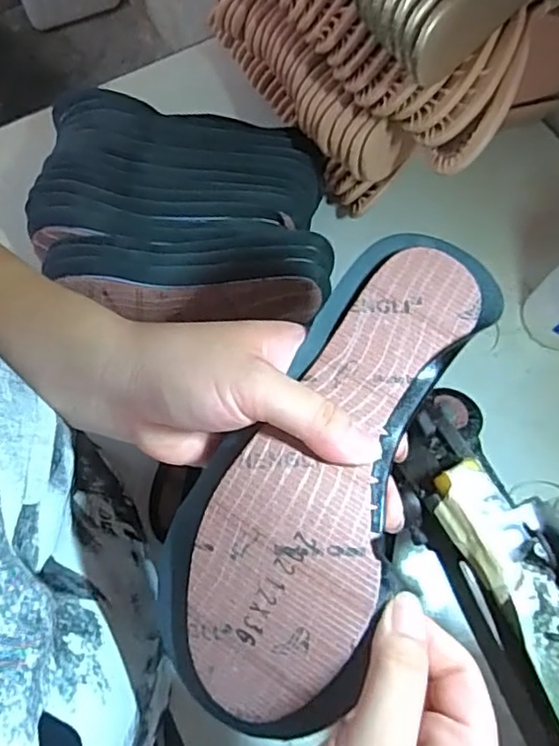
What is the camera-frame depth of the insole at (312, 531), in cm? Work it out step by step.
Edge pixels: (414, 232), (230, 728)
Actual size across the line of sight ≈ 23.9 cm
Size in pixels = sqrt((414 - 230)^2 + (728 - 232)^2) = 529 px
Focal length ≈ 620 px
Distance from the camera = focal length * actual size / size in pixels = 620 * 23.9 / 529 = 28.0 cm
